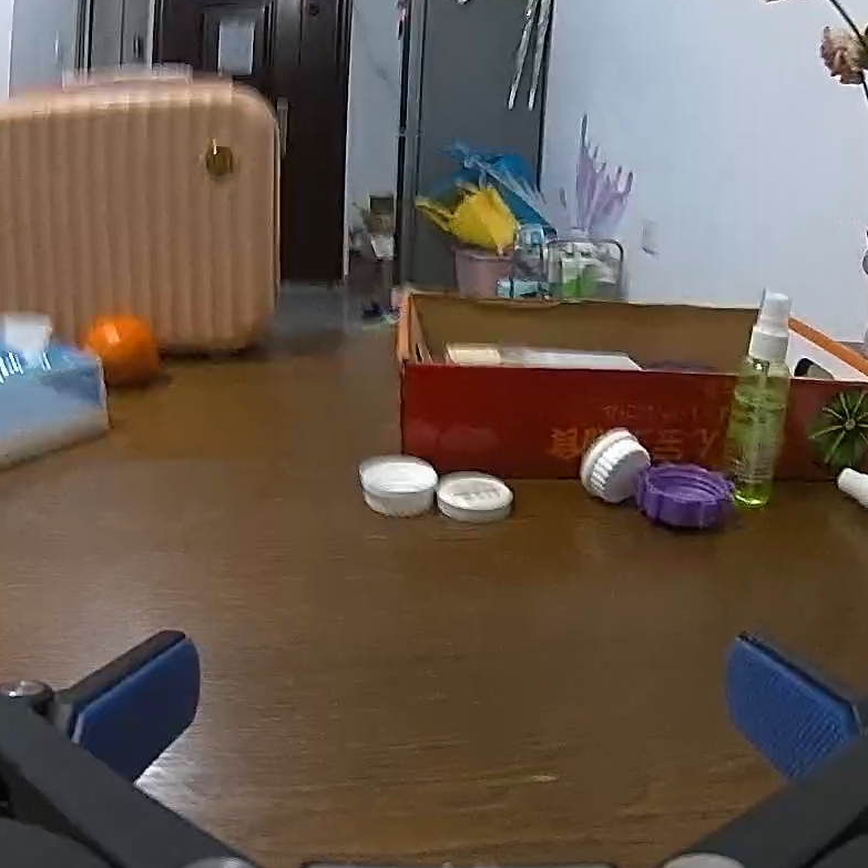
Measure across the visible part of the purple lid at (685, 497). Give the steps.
Physical size ≈ 5.4 cm
Opposite edges: (634, 497), (731, 497)
Apparent size = 731 − 634 = 97 px
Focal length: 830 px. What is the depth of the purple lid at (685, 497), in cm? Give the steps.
Distance = focal length × physical size ÷ apparent size = 830 × 5.4 ÷ 97 = 46.2 cm
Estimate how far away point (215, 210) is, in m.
0.667
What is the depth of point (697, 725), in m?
0.290
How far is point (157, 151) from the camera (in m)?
0.638
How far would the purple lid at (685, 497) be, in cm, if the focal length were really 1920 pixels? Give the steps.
Distance = focal length × physical size ÷ apparent size = 1920 × 5.4 ÷ 97 = 106.9 cm
